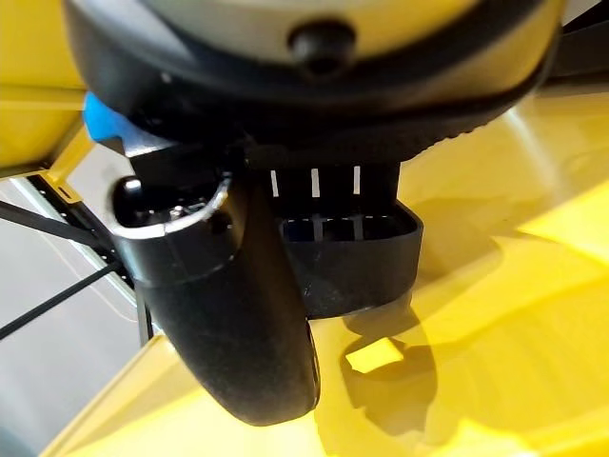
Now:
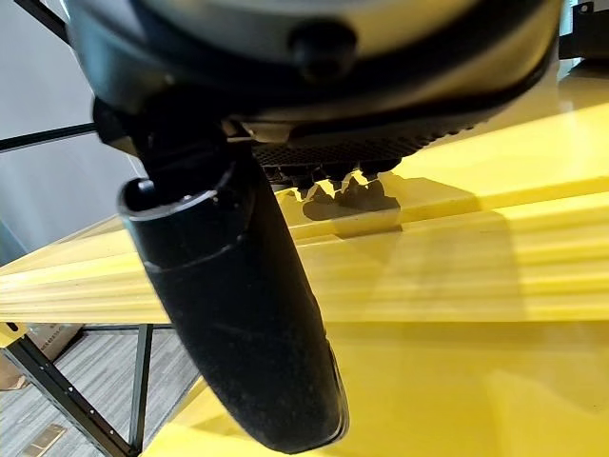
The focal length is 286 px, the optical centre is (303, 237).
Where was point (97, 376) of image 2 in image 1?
out of view
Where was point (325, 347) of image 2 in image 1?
on the gripper
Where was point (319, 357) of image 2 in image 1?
on the gripper
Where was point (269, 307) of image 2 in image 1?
on the gripper
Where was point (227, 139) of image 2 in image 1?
on the gripper
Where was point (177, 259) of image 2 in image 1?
on the gripper
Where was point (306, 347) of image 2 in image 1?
on the gripper
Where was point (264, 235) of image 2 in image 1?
on the gripper
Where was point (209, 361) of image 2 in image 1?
on the gripper
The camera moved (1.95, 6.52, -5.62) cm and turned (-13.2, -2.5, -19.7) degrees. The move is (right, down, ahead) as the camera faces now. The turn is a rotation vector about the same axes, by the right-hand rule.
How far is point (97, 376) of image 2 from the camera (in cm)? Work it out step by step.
In image 1: out of view, so can't triangulate
Depth by eye ≈ 121.7 cm
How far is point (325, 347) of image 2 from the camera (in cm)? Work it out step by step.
In image 1: it moves with the camera, so can't triangulate
Depth by eye ≈ 8.8 cm
